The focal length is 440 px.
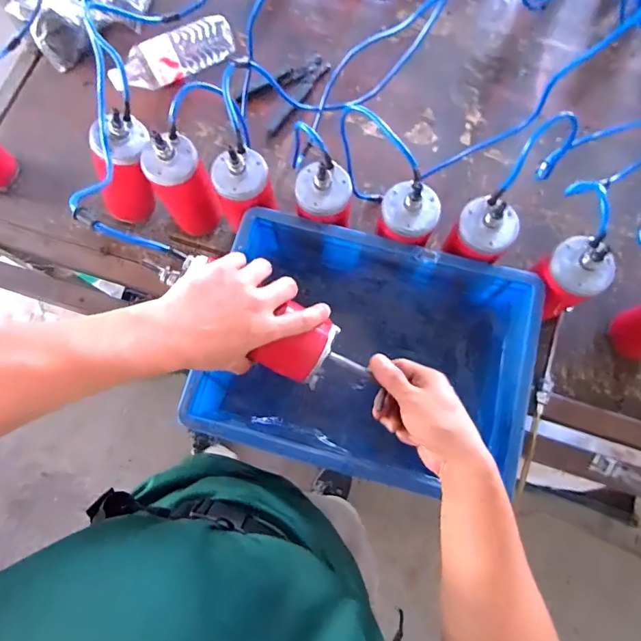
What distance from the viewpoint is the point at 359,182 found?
0.77 metres

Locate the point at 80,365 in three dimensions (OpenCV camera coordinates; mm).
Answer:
(-180, 34, 332)

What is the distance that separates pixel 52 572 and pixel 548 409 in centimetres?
63.0

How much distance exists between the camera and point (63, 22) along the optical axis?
31.33 inches

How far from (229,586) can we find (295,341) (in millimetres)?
229

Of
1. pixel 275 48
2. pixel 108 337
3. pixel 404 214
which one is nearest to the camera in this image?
pixel 108 337

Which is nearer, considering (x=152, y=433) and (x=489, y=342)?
(x=489, y=342)

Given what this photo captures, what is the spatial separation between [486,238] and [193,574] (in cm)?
47.7

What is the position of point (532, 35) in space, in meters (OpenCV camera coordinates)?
(0.397, -0.534, 0.826)

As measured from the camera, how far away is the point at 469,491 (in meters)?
0.42

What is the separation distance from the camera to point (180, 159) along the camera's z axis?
22.98 inches

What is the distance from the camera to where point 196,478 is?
505mm

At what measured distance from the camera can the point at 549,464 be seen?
2.157ft

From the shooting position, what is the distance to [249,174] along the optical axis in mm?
580

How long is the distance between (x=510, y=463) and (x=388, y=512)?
941 mm

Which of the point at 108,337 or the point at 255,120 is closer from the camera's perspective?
the point at 108,337

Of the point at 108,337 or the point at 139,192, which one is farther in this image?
the point at 139,192

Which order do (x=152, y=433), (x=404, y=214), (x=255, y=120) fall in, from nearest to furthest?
(x=404, y=214)
(x=255, y=120)
(x=152, y=433)

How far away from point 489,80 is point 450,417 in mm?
664

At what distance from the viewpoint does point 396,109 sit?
797mm

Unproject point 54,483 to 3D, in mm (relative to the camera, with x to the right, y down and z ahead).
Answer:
(-806, 493, 1336)

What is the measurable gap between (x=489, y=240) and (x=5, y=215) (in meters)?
0.81

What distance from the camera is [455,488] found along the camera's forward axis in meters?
0.43
